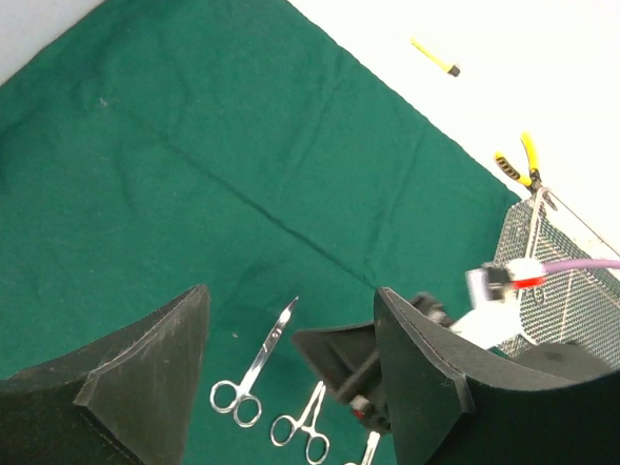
Between pixel (490, 57) and pixel (172, 84), the object deeper in the scene is pixel (490, 57).
Comparing how far pixel (288, 18) and pixel (248, 347) are from the camera, the nearer is pixel (248, 347).
Of pixel (413, 241) and pixel (448, 340), the one nearer the lens is pixel (448, 340).
The real-world distance between pixel (288, 18) and pixel (413, 241) is approximately 13.6in.
In camera coordinates, pixel (577, 419) has a depth of 1.6in.
